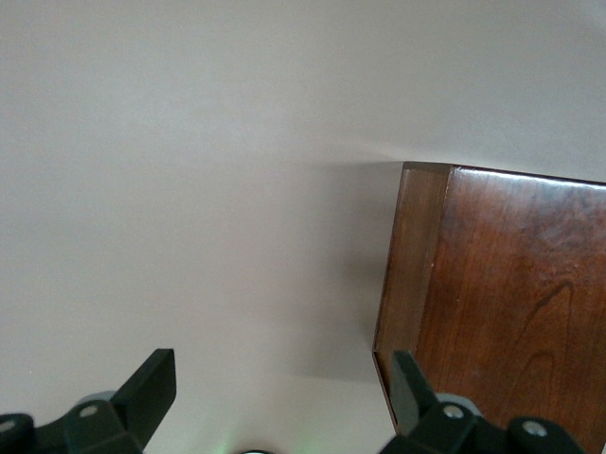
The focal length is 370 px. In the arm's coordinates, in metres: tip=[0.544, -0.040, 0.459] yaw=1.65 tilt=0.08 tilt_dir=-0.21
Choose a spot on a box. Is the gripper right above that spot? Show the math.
Box: at (502, 293)
Spot straight below the gripper: (305, 224)
Gap right in the image: about 0.229 m
Gap up in the image: about -0.055 m
Image right, in the arm's axes = (cos(yaw), sin(yaw)) = (cos(1.65), sin(1.65)) = (-0.079, 0.997)
Image up, in the arm's axes = (-sin(yaw), cos(yaw)) = (-0.997, -0.079)
Move = gap right * image right + gap up * image up = 0.229 * (-0.079, 0.997) + (-0.055) * (-0.997, -0.079) = (0.037, 0.233) m
Goal = tip + move = (0.544, -0.040) + (0.037, 0.233) = (0.581, 0.193) m
Length of the move = sqrt(0.037^2 + 0.233^2) = 0.236 m
Lined up (within 0.02 m)? 0.236 >= 0.02, so no
